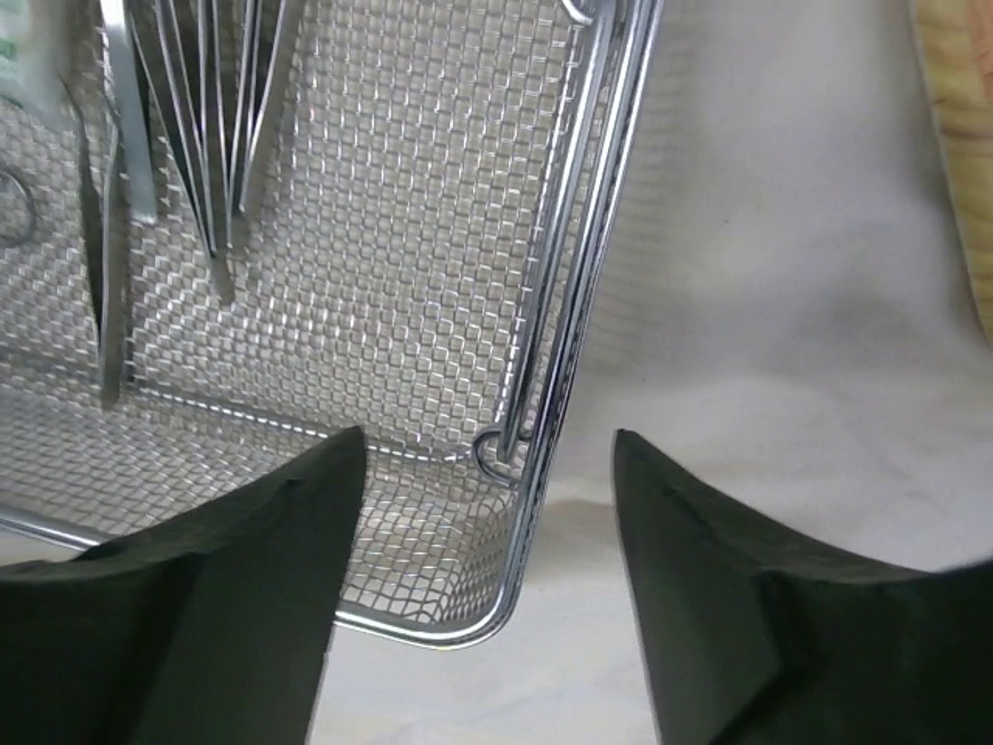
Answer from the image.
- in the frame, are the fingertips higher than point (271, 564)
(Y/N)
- Y
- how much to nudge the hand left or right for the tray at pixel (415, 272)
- Left: 2.7 cm
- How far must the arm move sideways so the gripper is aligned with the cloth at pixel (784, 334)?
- Right: 9.5 cm
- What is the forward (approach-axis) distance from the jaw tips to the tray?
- ~7.7 cm
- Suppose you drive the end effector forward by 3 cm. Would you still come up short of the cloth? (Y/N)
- Y
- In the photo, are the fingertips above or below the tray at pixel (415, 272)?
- Below
